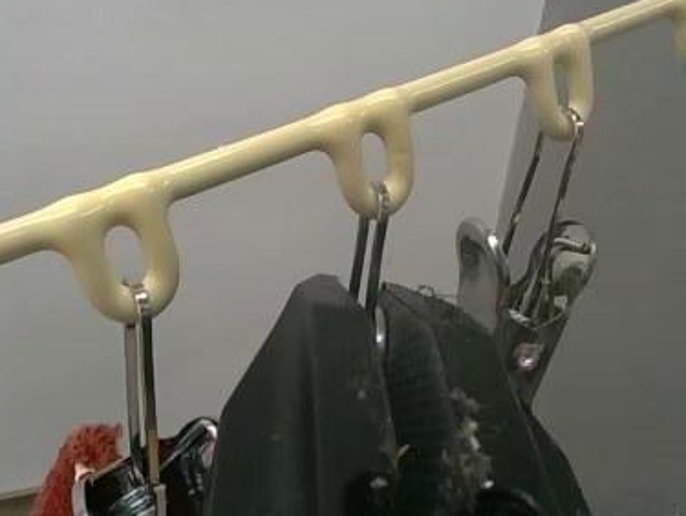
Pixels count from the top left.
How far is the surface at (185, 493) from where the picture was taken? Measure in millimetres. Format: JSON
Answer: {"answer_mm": 99}
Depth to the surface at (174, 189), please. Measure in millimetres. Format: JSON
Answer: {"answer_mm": 100}
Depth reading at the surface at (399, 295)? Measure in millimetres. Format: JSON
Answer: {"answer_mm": 98}
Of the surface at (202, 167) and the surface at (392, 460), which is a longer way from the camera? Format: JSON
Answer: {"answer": "surface at (202, 167)"}
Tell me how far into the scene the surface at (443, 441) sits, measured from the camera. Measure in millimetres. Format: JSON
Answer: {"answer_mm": 70}
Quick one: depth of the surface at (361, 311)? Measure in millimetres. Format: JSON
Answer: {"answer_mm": 82}
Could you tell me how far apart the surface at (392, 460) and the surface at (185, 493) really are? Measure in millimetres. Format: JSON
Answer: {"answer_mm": 44}
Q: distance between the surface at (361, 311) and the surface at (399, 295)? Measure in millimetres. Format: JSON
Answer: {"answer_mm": 17}
